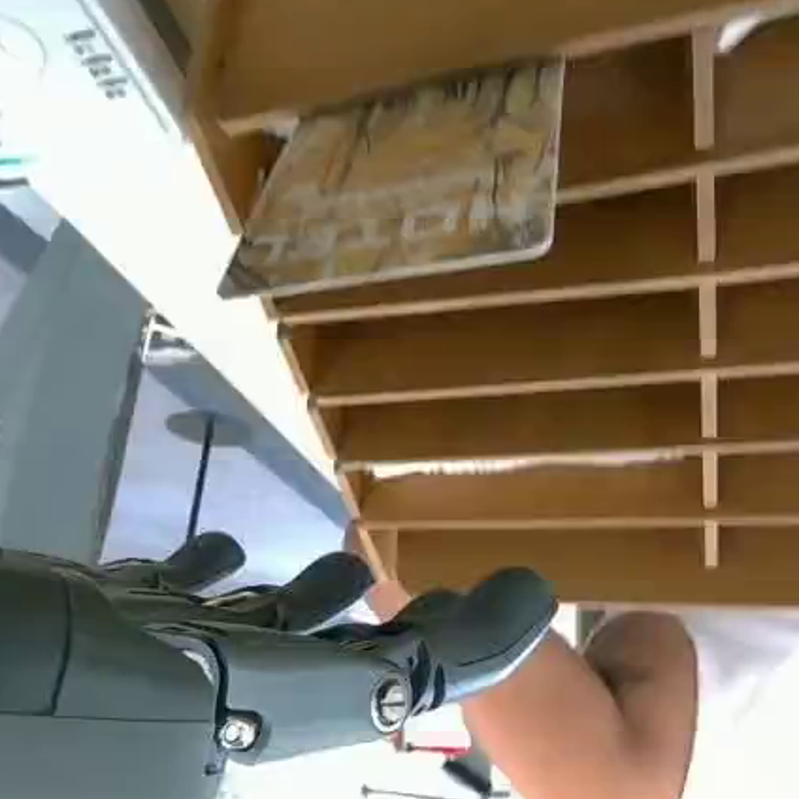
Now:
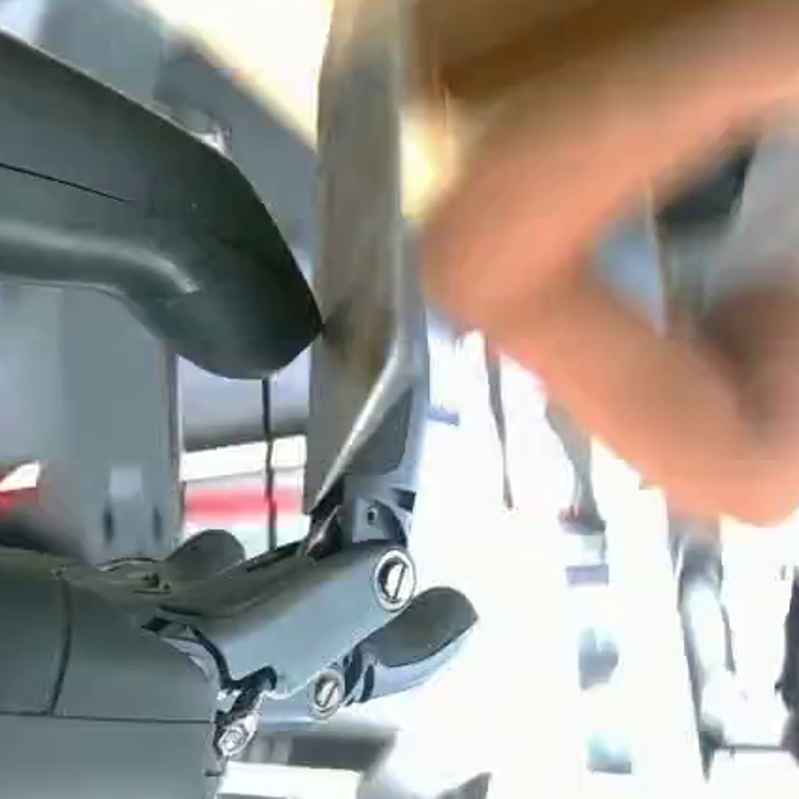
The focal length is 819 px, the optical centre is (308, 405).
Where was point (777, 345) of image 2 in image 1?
[660, 679]
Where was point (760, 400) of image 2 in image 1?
[640, 727]
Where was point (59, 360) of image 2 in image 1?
[1, 519]
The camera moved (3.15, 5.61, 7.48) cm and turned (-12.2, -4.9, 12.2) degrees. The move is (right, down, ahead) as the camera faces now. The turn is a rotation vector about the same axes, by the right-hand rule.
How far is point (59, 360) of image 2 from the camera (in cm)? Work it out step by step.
In image 1: (1, 519)
Lens distortion: small
With the camera's turn undone = (1, 519) rotated by (12.2, 4.9, -12.2) degrees = (93, 397)
Parallax in y = 397 - 360 = 37 px
Pixels from centre = 397 - 405 = -8 px
Depth = (focal length × move down - pixels from centre × move ahead) / parallax = (819 × 5.61 - (-8) × 7.48) / 37 = (4594.59 - (-59.84)) / 37 = 4654.43 / 37 = 125.8 cm
